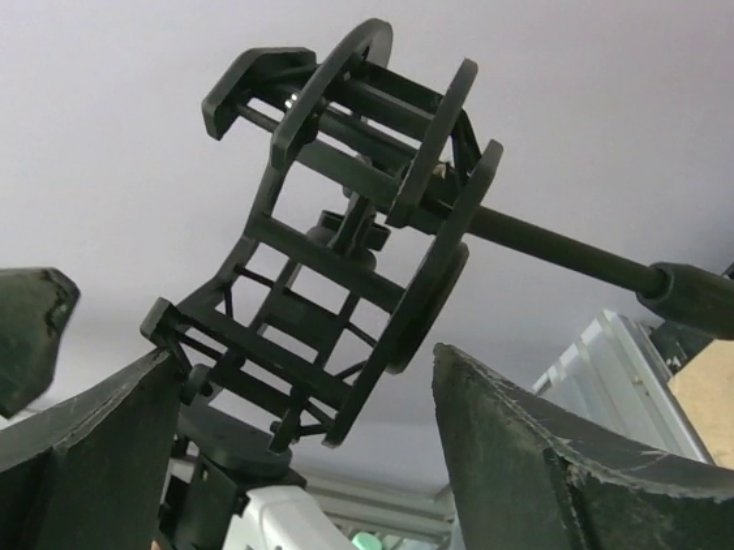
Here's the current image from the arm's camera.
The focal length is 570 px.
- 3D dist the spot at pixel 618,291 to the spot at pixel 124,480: 16.0 in.
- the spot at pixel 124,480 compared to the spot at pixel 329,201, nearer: The spot at pixel 124,480.
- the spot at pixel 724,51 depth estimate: 13.2 in.
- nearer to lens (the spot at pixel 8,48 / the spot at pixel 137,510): The spot at pixel 137,510.
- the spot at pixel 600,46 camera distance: 13.1 in.
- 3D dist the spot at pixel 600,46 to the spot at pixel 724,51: 2.6 in.
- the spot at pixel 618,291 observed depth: 17.2 in.
